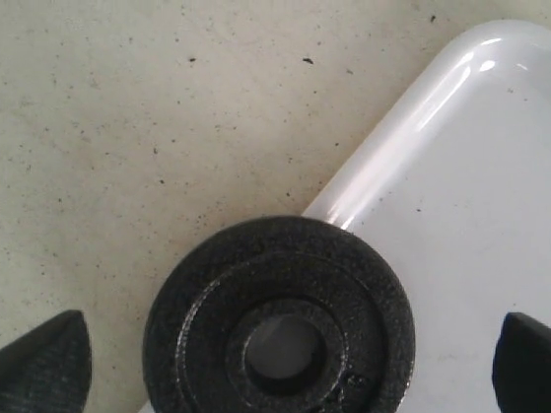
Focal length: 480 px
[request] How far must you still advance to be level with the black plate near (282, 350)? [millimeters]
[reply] The black plate near (282, 350): 46 millimeters.
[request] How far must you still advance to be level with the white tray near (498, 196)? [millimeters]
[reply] The white tray near (498, 196): 76 millimeters.
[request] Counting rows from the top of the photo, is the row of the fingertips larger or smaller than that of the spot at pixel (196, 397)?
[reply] The row number is smaller for the fingertips.
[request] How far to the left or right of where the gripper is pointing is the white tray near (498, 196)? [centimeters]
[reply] It comes to 7.8 centimeters right.
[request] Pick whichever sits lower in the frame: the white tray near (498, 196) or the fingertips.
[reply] The fingertips are lower in the frame.
